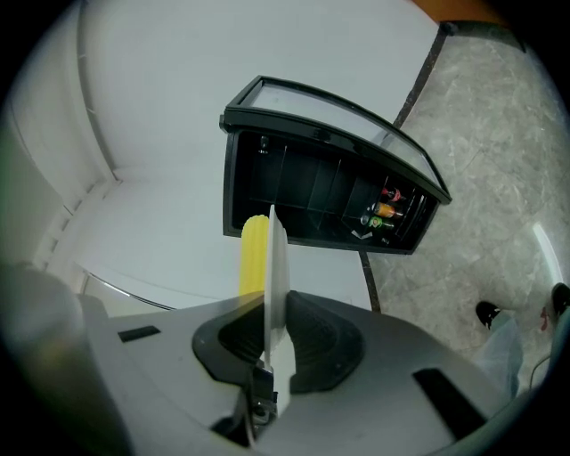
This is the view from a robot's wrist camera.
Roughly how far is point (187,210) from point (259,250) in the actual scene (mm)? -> 1084 mm
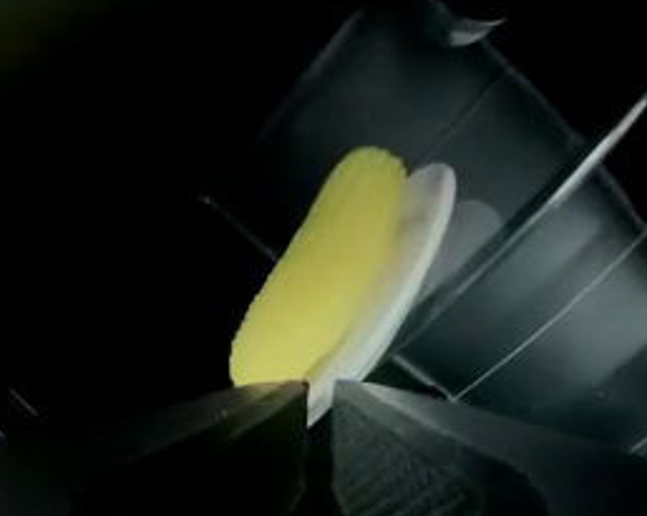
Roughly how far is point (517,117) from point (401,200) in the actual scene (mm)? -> 177 mm
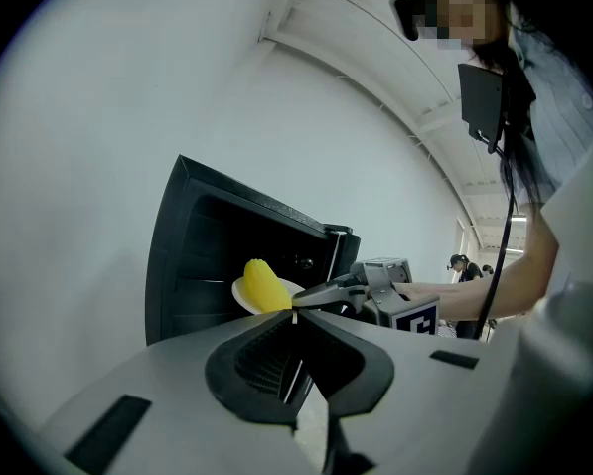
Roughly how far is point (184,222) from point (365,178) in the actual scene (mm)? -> 1372 mm
